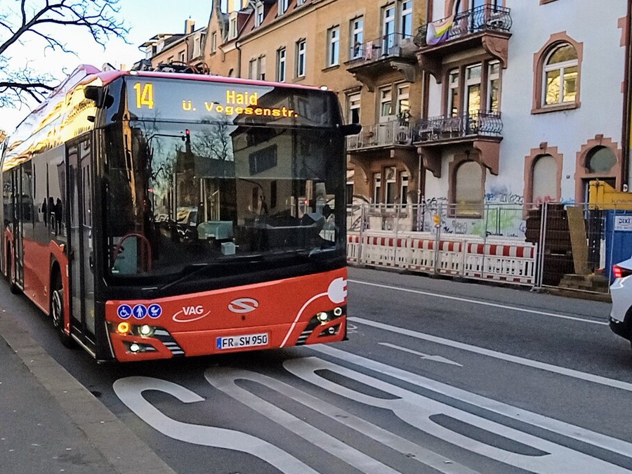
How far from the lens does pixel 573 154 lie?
2226 centimetres

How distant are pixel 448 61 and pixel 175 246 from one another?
855 inches

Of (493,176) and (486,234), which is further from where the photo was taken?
(493,176)

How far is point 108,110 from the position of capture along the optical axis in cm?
654

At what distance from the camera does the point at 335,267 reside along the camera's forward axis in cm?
740

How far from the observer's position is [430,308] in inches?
512

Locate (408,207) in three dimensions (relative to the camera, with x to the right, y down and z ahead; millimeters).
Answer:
(2754, -881, 23024)

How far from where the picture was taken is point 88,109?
7179mm

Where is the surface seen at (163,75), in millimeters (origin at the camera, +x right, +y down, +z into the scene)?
(-1363, -1448, 6817)

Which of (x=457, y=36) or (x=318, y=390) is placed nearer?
(x=318, y=390)

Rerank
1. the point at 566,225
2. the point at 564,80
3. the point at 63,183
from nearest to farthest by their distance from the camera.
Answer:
1. the point at 63,183
2. the point at 566,225
3. the point at 564,80

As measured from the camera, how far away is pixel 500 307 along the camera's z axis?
44.4 feet

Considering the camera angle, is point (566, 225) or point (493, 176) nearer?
point (566, 225)

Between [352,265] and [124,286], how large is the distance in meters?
17.7

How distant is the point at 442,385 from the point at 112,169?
3615mm

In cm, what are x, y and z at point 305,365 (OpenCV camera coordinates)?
(-11, 134, 798)

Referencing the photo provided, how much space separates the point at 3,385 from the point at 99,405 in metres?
1.22

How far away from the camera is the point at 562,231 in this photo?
1724 cm

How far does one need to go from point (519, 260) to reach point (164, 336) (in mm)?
12614

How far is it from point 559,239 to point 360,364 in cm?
1044

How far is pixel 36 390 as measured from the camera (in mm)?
6519

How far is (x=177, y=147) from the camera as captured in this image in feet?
22.0

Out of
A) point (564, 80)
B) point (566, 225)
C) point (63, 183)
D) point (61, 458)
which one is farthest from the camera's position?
point (564, 80)
